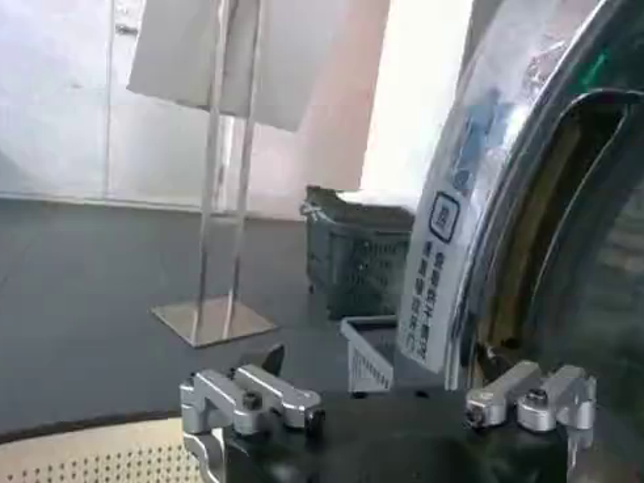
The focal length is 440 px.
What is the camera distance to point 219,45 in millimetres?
1202

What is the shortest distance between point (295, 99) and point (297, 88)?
0.036 metres

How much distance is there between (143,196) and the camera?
3.046 meters

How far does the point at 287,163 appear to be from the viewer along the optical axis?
3.233 meters

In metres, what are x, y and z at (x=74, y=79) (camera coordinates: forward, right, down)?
(2.785, -1.497, -0.982)

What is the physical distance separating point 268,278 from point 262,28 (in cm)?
101.8

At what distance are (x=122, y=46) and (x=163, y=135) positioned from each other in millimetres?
563

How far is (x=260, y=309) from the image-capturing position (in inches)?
62.19

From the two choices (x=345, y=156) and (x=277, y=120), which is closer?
(x=277, y=120)

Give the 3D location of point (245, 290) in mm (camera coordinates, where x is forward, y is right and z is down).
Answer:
(1747, -296, 195)

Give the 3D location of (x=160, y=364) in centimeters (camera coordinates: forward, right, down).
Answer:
(114.1, -40.9, 31.3)

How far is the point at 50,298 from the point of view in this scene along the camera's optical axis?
1443mm

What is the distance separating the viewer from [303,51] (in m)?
1.442

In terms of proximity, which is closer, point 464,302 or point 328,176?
point 464,302

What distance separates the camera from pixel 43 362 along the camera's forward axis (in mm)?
1078

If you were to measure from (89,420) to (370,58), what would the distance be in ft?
10.265

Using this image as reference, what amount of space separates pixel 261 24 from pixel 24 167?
2240 millimetres

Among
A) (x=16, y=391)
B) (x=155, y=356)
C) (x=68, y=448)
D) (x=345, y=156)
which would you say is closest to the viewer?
(x=68, y=448)

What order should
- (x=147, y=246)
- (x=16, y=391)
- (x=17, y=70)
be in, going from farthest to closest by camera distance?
(x=17, y=70)
(x=147, y=246)
(x=16, y=391)

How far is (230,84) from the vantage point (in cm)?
132.9

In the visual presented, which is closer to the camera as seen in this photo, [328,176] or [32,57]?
[32,57]

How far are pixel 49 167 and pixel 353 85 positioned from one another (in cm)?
207.5

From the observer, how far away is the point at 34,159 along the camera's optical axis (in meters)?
2.820
